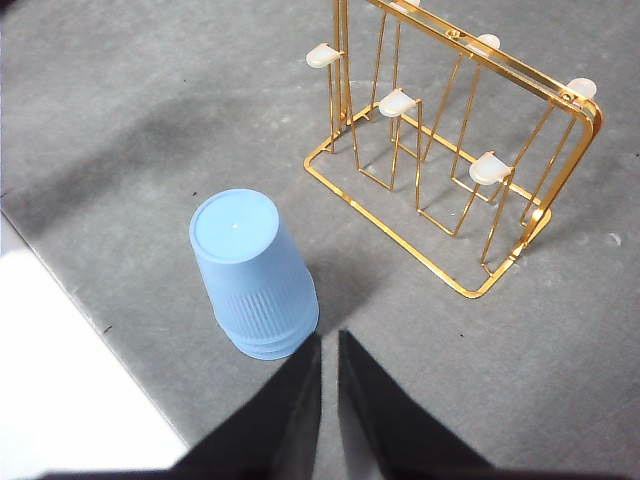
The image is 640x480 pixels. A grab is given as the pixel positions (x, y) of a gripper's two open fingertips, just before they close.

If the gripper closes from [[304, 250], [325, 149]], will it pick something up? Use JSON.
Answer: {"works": false, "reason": "slips"}

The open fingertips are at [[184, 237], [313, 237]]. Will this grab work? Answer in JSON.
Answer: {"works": true}

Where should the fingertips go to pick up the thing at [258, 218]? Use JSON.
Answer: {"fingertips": [[190, 288], [306, 235]]}

